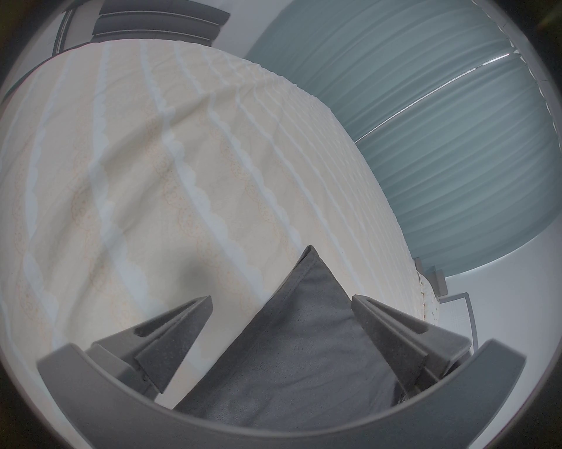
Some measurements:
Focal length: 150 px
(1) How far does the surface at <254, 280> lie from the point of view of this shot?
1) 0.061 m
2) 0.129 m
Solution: 2)
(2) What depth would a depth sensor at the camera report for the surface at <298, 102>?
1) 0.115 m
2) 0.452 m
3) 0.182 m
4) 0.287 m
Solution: 2)
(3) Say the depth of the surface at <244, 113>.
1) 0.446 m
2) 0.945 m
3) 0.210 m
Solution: 3)
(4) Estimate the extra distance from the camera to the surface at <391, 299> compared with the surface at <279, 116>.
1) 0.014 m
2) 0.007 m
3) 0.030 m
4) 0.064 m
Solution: 4)
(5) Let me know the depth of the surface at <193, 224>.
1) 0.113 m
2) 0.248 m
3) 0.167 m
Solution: 1)
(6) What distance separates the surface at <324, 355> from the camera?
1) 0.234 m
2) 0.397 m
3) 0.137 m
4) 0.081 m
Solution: 3)
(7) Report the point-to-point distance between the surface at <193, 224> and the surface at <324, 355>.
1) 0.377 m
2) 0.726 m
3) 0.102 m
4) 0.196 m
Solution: 4)
